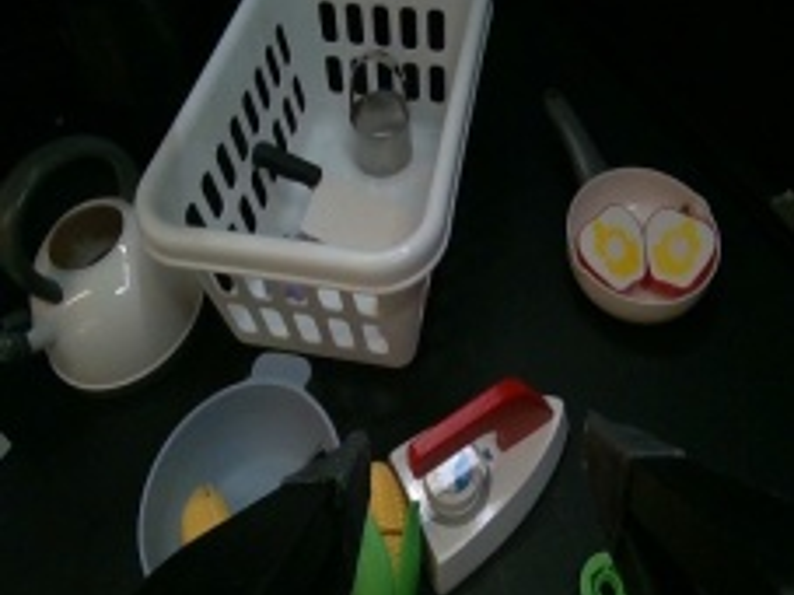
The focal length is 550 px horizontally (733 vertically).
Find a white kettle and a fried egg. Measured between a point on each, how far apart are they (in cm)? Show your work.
White kettle: at (92, 288), depth: about 38.8 cm
Fried egg: at (648, 243), depth: about 43.3 cm
Difference across the image: about 41.3 cm
Depth difference = 43.3 - 38.8 = 4.5 cm
Distance = sqrt(difference across the image^2 + depth difference^2) = sqrt(41.3^2 + 4.5^2) = 41.5 cm
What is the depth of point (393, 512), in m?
0.320
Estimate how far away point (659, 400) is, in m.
0.402
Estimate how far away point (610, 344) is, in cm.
42.7
